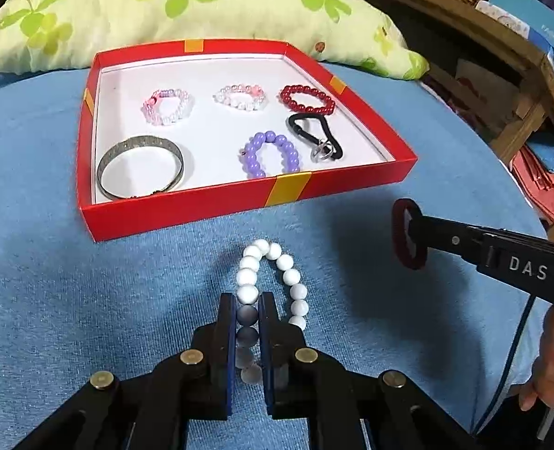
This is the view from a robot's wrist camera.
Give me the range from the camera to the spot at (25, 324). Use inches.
around 4.1 inches
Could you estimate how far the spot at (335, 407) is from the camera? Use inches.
around 2.2 inches
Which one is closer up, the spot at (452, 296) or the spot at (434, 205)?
the spot at (452, 296)
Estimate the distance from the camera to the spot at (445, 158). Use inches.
around 12.8 inches
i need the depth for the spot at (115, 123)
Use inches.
around 8.2 inches
